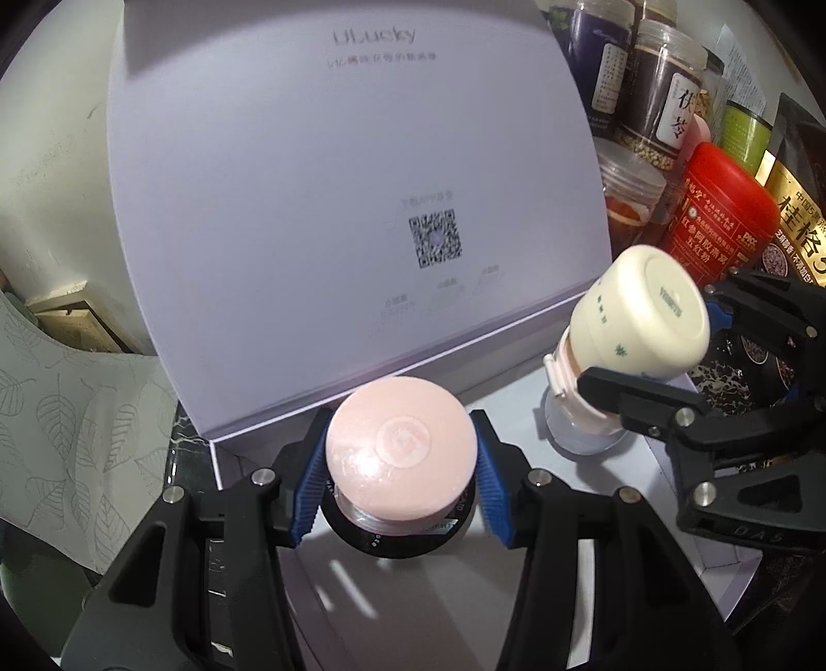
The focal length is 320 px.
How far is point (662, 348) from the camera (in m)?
0.078
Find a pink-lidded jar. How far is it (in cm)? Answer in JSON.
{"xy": [400, 454], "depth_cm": 9.4}
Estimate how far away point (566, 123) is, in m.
0.118
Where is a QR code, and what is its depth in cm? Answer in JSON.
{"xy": [435, 239], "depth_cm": 11.2}
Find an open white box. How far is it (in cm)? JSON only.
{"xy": [517, 408], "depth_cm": 16.9}
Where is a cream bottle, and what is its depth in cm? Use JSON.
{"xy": [643, 320], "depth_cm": 8.1}
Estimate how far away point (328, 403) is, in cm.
11.6
